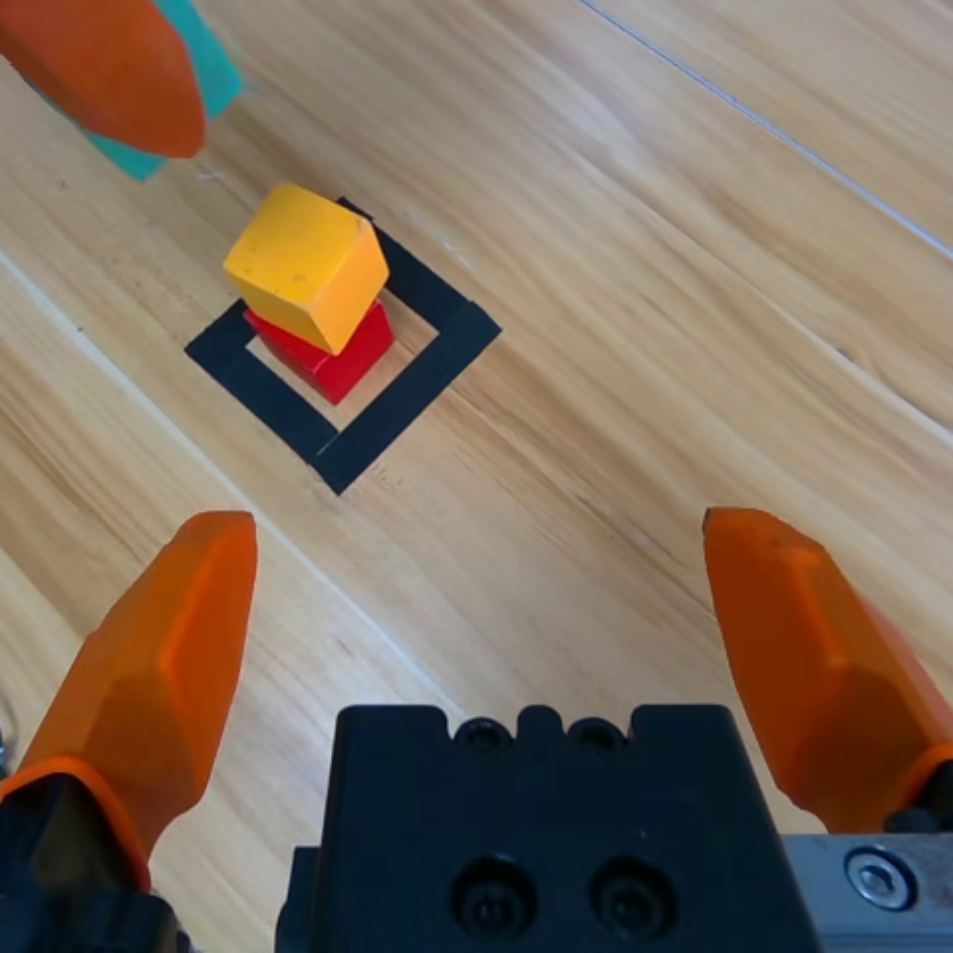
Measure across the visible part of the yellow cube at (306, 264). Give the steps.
True span: about 5.3 cm
Edge pixels: (243, 233), (374, 299)
Apparent span = sqrt((374 - 243)^2 + (299 - 233)^2) = 147 px
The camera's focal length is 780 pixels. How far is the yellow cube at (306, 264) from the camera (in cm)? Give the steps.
Depth = focal length * true span / apparent span = 780 * 5.3 / 147 = 28.1 cm
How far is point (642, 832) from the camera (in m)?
0.073
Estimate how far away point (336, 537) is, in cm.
33.0
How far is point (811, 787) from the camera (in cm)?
11.4
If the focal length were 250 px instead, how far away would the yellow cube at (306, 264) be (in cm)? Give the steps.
Depth = focal length * true span / apparent span = 250 * 5.3 / 147 = 9.0 cm
